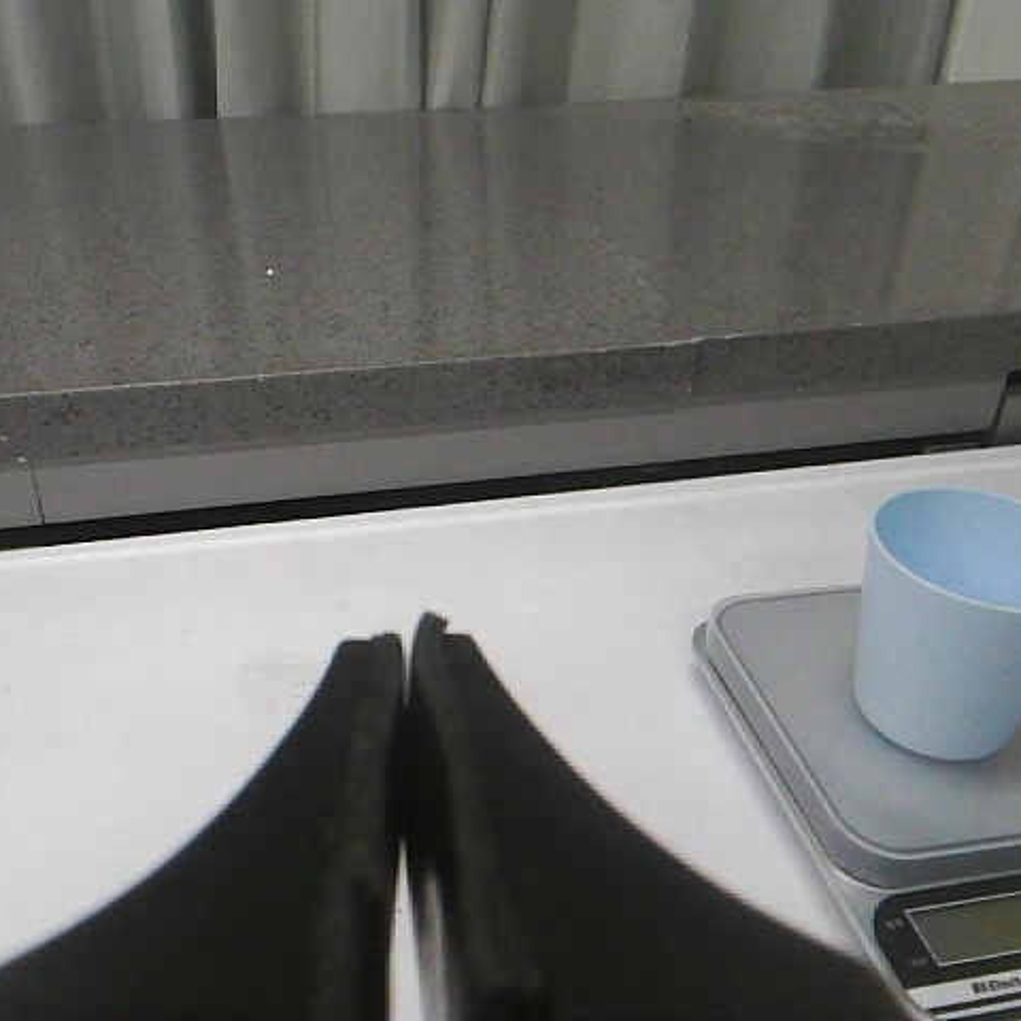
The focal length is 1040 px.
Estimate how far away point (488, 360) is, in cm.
58.1
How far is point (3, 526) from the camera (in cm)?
59.0
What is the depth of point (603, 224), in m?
0.784
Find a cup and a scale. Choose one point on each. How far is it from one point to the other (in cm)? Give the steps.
Cup: pixel (962, 637), depth ~ 36.1 cm
Scale: pixel (947, 860), depth ~ 36.9 cm
Gap in the image plane ~ 8.0 cm
Depth gap = 36.9 - 36.1 = 0.8 cm
Total distance = sqrt(gap in the image plane**2 + depth gap**2) = sqrt(8.0**2 + 0.8**2) = 8.0 cm
